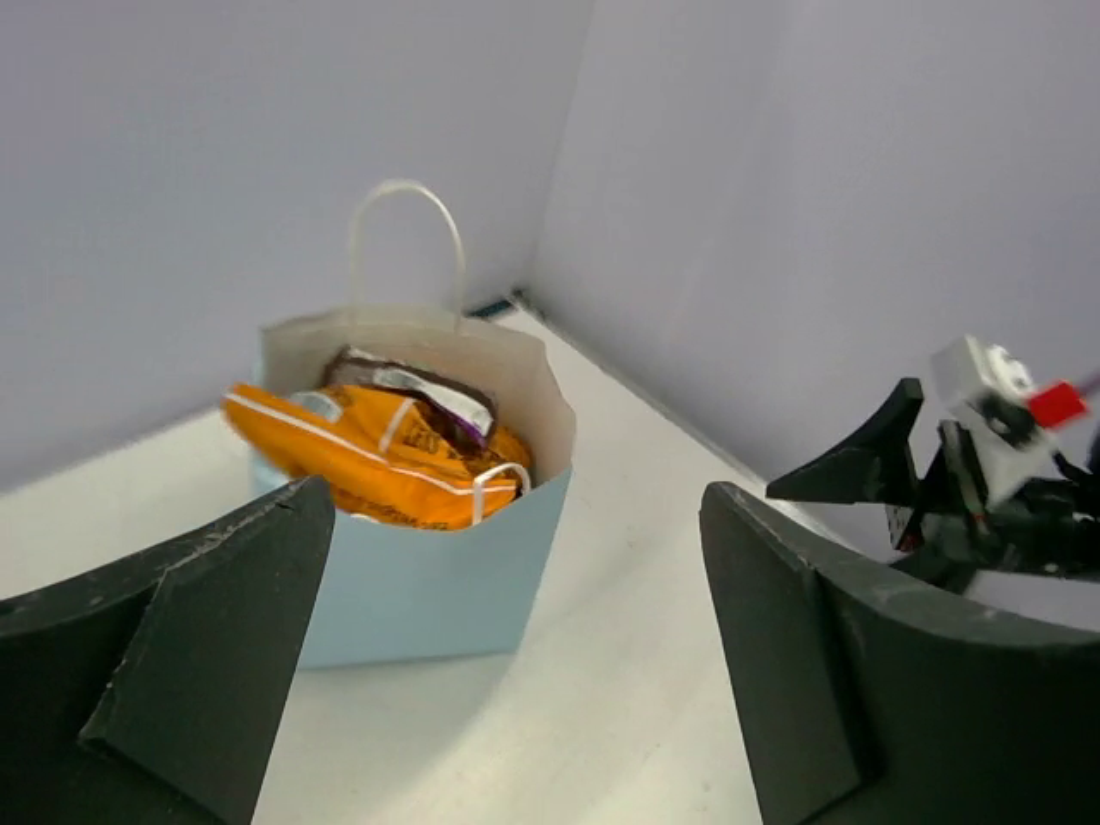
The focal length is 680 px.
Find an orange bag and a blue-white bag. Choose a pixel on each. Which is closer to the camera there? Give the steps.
Orange bag: pixel (391, 471), depth: about 36.8 cm
Blue-white bag: pixel (406, 593), depth: about 45.8 cm
Depths: 36.8 < 45.8
Answer: orange bag
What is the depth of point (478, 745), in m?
0.533
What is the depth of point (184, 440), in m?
0.678
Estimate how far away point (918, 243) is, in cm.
62.5
